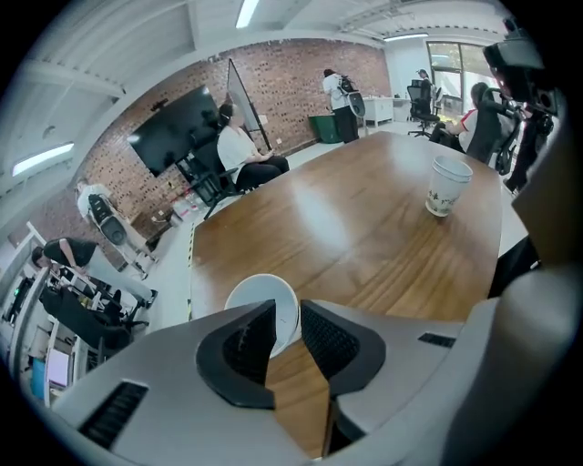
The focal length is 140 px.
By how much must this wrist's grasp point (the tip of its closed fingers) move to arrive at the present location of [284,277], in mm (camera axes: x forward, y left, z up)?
(106, 13, -26)

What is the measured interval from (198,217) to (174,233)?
0.60 metres

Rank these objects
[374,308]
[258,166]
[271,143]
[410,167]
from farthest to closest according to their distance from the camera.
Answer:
[271,143] → [258,166] → [410,167] → [374,308]

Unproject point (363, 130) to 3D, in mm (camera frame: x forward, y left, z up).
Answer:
(2765, -1918, 2470)

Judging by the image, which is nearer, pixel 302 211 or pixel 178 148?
pixel 302 211

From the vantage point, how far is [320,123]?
93.10 inches

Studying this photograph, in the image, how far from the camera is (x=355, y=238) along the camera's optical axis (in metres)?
0.22

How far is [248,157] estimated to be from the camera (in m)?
1.23

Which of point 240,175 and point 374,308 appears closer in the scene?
point 374,308

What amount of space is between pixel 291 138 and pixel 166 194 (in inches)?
105.45

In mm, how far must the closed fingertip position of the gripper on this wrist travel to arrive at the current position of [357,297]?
106

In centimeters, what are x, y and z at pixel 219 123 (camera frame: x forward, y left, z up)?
(104.3, 65.4, 100.8)

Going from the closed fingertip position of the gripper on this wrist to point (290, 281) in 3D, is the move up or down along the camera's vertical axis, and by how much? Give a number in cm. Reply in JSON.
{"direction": "down", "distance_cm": 3.0}

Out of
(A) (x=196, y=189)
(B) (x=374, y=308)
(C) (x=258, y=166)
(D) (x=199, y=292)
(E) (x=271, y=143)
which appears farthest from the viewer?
(E) (x=271, y=143)

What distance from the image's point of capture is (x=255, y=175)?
125.6 cm

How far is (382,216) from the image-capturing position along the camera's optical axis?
231 millimetres

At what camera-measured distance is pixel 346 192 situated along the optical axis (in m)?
0.31

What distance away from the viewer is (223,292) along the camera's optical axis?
0.748ft

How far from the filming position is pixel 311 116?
7.678 ft

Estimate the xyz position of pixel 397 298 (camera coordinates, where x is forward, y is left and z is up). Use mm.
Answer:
(139, -143, -92)

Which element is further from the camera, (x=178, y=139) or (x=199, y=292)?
(x=178, y=139)

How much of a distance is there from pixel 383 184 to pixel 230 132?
1.35 meters

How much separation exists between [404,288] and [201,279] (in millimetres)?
366

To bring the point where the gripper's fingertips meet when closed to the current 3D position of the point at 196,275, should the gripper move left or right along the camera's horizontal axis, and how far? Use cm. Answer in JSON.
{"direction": "left", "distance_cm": 22.2}

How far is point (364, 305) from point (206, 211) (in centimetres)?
261.7

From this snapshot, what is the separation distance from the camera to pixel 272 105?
2126mm

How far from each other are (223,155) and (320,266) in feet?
4.65
